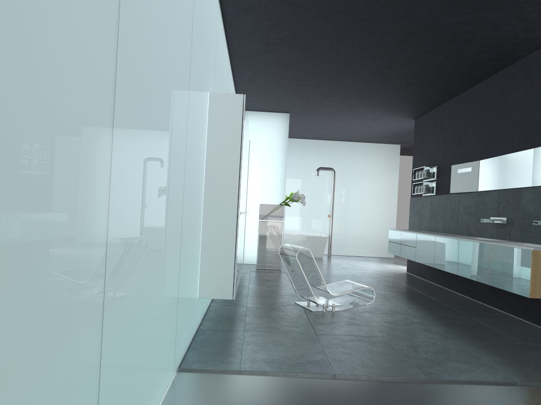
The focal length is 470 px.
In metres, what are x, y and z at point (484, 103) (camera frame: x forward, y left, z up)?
(8.04, -3.67, 1.88)

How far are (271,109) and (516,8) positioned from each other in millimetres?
6545

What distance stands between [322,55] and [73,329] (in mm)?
6535

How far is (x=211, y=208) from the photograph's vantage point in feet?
16.5

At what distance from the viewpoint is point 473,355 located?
184 inches

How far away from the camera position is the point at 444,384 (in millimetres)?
3854

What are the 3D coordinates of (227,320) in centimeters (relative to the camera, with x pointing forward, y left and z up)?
(560, 51, -129)

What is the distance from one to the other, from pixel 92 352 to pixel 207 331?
338 centimetres

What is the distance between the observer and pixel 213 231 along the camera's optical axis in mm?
5025

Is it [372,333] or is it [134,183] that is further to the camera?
[372,333]

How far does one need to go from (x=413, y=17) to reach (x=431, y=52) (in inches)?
52.4

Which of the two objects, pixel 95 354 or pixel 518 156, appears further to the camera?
pixel 518 156

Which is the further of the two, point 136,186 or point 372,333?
point 372,333

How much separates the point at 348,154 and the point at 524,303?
9.49 metres

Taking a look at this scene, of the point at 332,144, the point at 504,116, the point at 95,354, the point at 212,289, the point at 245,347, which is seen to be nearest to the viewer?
the point at 95,354

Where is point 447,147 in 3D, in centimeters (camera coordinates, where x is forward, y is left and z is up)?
(950, -359, 133)

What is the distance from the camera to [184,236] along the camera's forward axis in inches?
151

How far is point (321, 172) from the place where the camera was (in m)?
15.4

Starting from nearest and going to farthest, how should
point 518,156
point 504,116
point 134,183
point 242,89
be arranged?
point 134,183, point 518,156, point 504,116, point 242,89

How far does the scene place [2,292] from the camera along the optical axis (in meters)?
1.09

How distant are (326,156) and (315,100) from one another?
538cm

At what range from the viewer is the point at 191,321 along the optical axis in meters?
4.59

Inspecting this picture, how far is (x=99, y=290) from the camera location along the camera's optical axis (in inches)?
69.7
